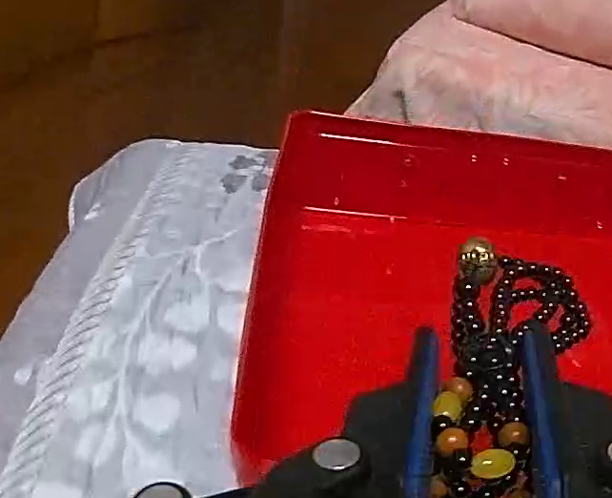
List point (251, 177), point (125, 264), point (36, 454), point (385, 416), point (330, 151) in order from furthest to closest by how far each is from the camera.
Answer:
point (251, 177), point (330, 151), point (125, 264), point (36, 454), point (385, 416)

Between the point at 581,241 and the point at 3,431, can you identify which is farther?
the point at 581,241

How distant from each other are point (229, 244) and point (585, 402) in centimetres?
26.6

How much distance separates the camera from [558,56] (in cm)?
83.5

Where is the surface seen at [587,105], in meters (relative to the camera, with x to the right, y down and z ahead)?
(0.381, -0.197, 0.719)

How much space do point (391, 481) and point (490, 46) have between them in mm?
867

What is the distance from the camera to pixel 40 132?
1353 mm

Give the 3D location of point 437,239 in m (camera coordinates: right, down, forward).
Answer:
(0.080, -0.005, 0.351)

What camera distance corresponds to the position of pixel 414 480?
0.07 m

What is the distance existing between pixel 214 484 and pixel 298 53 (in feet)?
6.09

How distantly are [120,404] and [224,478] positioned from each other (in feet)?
0.19

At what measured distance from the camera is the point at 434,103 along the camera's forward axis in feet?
2.46

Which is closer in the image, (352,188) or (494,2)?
(352,188)

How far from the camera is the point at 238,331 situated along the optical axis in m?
0.28

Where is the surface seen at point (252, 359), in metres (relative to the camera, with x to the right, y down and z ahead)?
(-0.020, 0.038, 0.204)

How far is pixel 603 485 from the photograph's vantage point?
67 millimetres

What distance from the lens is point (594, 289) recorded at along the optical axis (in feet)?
1.05

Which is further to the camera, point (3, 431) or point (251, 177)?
point (251, 177)

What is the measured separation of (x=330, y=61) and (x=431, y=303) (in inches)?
67.53

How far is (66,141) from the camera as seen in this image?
1.33 metres

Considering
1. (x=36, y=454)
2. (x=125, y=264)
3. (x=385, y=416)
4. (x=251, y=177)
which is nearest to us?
(x=385, y=416)

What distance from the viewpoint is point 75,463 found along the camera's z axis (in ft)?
0.71

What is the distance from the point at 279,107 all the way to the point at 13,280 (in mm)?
883
